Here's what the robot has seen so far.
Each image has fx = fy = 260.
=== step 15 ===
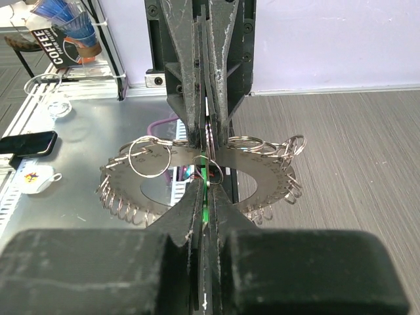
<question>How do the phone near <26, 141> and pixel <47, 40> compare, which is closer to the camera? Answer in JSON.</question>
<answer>{"answer": "phone near <26, 141>"}</answer>
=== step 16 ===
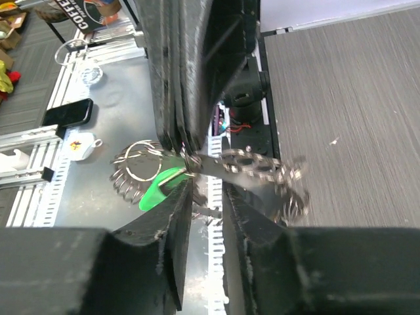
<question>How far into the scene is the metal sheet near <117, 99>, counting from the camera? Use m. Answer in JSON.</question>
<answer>{"answer_m": 0.655}</answer>
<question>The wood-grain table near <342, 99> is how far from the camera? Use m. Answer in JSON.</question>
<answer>{"answer_m": 0.508}</answer>
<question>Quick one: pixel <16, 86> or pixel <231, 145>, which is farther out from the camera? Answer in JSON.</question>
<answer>{"answer": "pixel <16, 86>"}</answer>
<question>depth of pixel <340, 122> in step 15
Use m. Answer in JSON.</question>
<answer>{"answer_m": 0.655}</answer>
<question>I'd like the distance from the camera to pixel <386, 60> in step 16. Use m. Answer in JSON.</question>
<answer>{"answer_m": 0.524}</answer>
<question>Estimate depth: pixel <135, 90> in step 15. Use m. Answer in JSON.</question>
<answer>{"answer_m": 0.745}</answer>
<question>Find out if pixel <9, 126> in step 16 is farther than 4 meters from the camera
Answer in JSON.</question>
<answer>{"answer": false}</answer>
